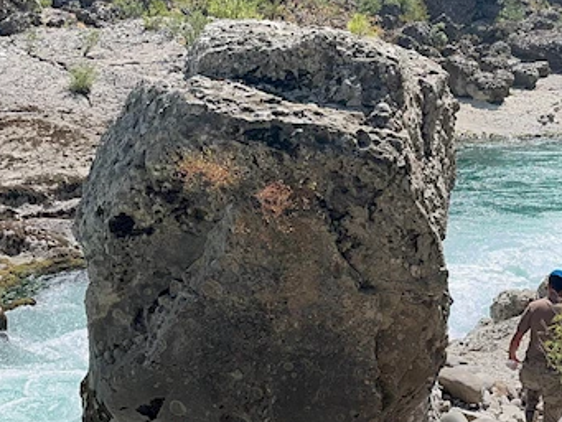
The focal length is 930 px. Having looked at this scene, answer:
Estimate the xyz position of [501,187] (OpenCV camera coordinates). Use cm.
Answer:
(564, -60, 2328)

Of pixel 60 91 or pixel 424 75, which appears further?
pixel 60 91

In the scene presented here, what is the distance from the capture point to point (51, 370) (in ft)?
40.4

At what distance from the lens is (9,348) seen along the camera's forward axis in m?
13.4

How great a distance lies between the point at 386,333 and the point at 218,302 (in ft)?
4.63

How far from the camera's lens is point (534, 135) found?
31.7 m

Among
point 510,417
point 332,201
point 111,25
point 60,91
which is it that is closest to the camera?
point 332,201

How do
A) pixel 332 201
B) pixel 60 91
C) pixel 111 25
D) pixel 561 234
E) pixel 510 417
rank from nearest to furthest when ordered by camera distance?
pixel 332 201 < pixel 510 417 < pixel 561 234 < pixel 60 91 < pixel 111 25

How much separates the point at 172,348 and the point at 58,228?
434 inches

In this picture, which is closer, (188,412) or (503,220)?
(188,412)

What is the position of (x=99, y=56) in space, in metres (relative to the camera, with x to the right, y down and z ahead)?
(-5.36, -4.63, 28.78)

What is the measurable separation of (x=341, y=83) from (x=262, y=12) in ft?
107

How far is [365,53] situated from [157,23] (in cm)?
2540

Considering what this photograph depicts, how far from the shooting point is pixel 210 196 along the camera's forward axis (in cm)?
772

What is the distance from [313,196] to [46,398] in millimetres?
5370

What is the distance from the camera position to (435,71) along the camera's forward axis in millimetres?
8946

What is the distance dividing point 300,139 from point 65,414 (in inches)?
203

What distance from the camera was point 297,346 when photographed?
302 inches

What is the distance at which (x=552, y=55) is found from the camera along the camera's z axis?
137 ft

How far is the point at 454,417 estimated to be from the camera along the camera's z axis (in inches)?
338

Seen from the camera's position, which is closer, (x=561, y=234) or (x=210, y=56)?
(x=210, y=56)

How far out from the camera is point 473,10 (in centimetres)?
4983

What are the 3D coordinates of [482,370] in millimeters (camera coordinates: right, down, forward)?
(2239, 1781, 10227)
